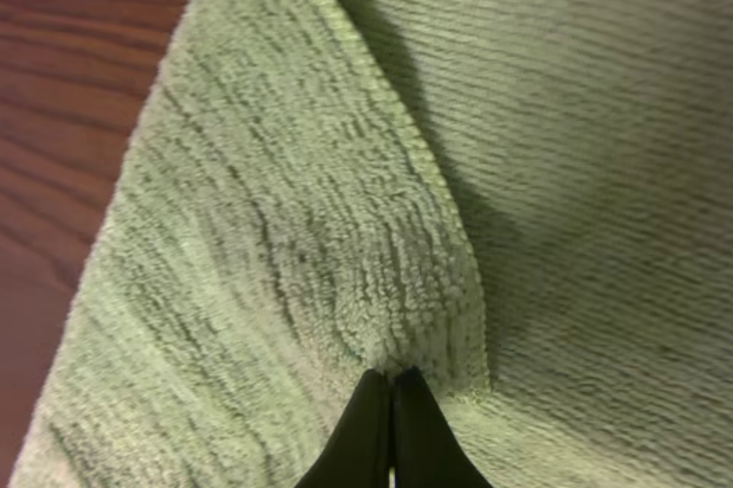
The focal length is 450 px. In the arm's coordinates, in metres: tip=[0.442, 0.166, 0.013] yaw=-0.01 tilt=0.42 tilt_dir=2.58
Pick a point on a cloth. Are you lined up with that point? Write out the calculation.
Cloth: pixel (483, 184)
Going straight down, the gripper lands at: (406, 369)
Offset right in the picture ≈ 0.015 m
Offset up in the picture ≈ 0.044 m
Picture right, in the arm's axes = (cos(yaw), sin(yaw)) = (cos(-0.01), sin(-0.01)) = (1.000, -0.010)
Picture up, in the arm's axes = (-sin(yaw), cos(yaw)) = (0.010, 1.000)
Move = offset right × picture right + offset up × picture up = 0.015 × (1.000, -0.010) + 0.044 × (0.010, 1.000) = (0.015, 0.044) m
Target = tip + move = (0.442, 0.166) + (0.015, 0.044) = (0.457, 0.210) m
Distance to move = √(0.015² + 0.044²) = 0.046 m
Lined up (within 0.02 m)? 0.046 ≥ 0.02, so no
